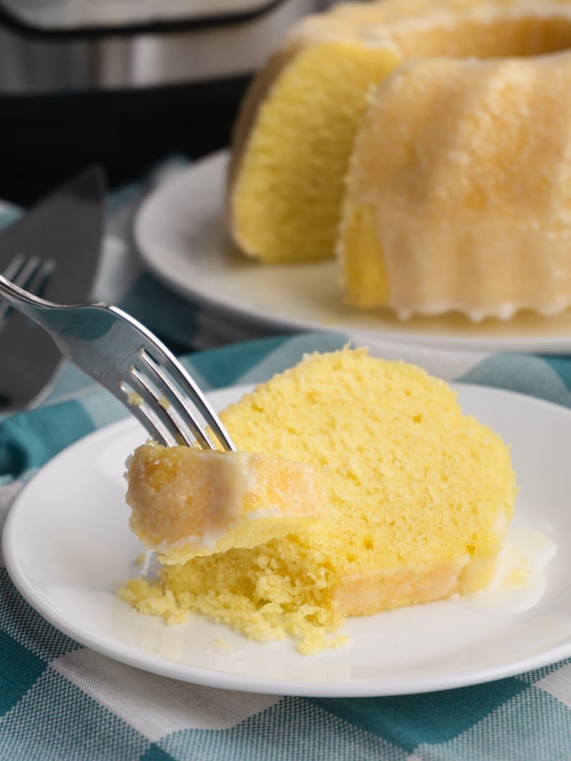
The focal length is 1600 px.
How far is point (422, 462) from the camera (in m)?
0.442
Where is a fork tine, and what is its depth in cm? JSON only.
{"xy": [183, 399], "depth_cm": 43.2}
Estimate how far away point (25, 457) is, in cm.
50.9
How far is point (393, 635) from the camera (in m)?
0.408
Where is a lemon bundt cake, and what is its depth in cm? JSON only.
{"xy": [374, 498], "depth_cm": 43.2}
